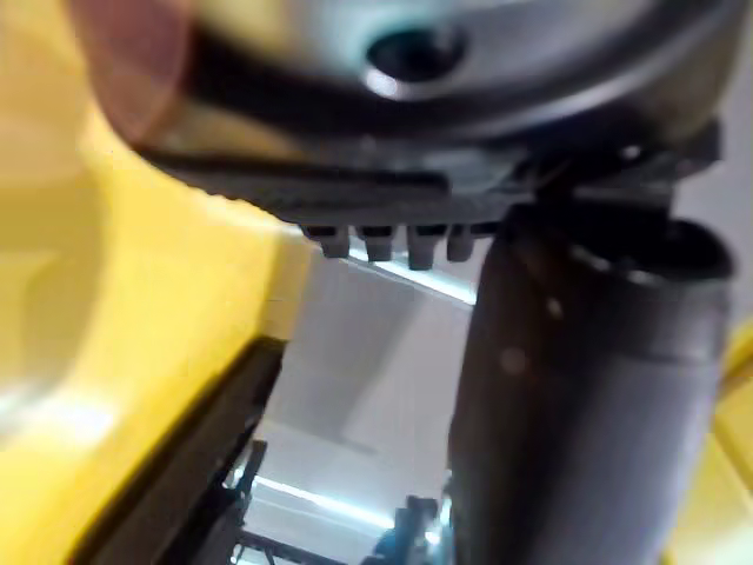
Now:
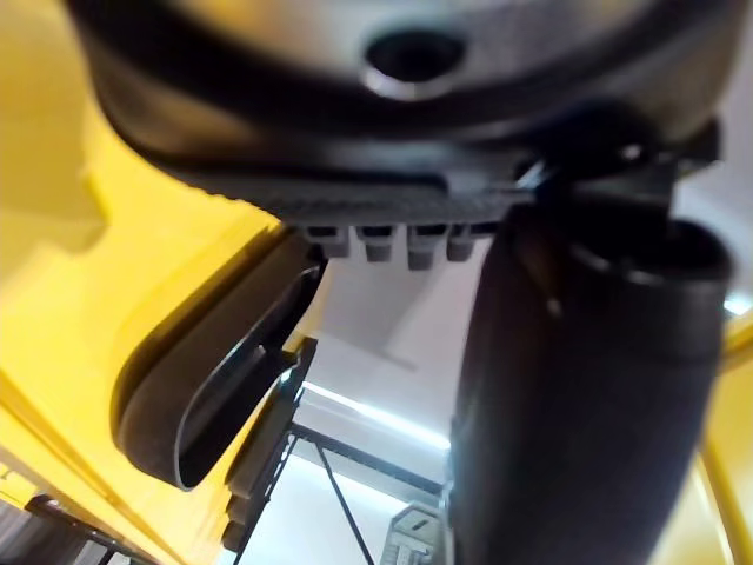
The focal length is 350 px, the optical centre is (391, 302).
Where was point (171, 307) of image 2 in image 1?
[121, 478]
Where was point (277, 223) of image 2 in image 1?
[225, 360]
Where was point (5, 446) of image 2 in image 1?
out of view
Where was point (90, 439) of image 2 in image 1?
out of view
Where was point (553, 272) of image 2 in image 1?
on the gripper
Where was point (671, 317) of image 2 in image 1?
on the gripper
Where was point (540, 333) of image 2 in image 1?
on the gripper
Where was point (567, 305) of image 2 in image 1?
on the gripper
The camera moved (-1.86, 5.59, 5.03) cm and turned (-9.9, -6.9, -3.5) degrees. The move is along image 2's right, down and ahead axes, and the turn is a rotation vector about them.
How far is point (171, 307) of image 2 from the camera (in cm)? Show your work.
Match in image 1: (121, 478)
Lens distortion: small
Without the rotation = (121, 478) rotated by (9.9, 6.9, 3.5) degrees = (189, 384)
Shift in y = 384 - 307 = 77 px
Pixels from centre = 384 - 302 = 82 px
Depth = (focal length × move down - pixels from centre × move ahead) / shift = (350 × 5.59 - 82 × 5.03) / 77 = (1956.5 - 412.46) / 77 = 1544.04 / 77 = 20.1 cm
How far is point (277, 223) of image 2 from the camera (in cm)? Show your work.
Match in image 1: (225, 360)
Lens distortion: small
Without the rotation = (225, 360) rotated by (9.9, 6.9, 3.5) degrees = (274, 289)
Shift in y = 289 - 223 = 66 px
Pixels from centre = 289 - 302 = -13 px
Depth = (focal length × move down - pixels from centre × move ahead) / shift = (350 × 5.59 - (-13) × 5.03) / 66 = (1956.5 - (-65.39)) / 66 = 2021.89 / 66 = 30.6 cm
